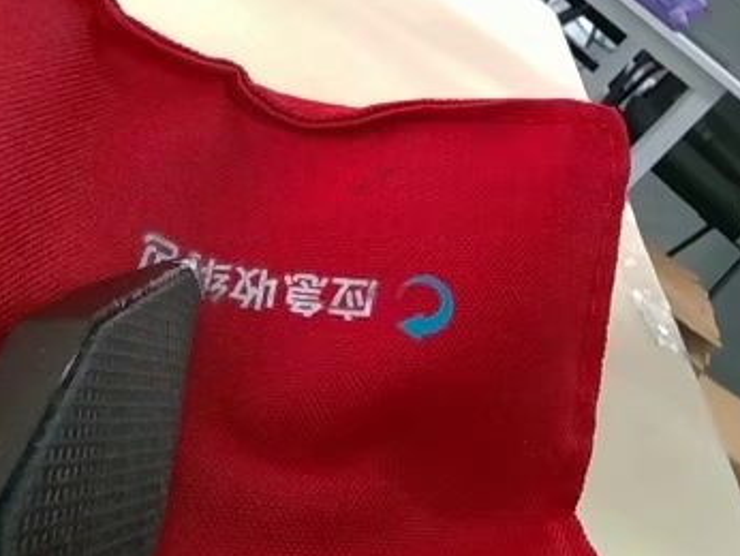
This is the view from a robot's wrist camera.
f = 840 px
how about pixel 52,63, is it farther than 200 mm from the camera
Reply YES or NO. NO
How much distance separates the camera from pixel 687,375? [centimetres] 32.1 cm
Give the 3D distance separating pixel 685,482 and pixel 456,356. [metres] 0.177 m
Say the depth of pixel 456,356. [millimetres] 119 mm
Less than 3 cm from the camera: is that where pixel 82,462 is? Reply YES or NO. NO
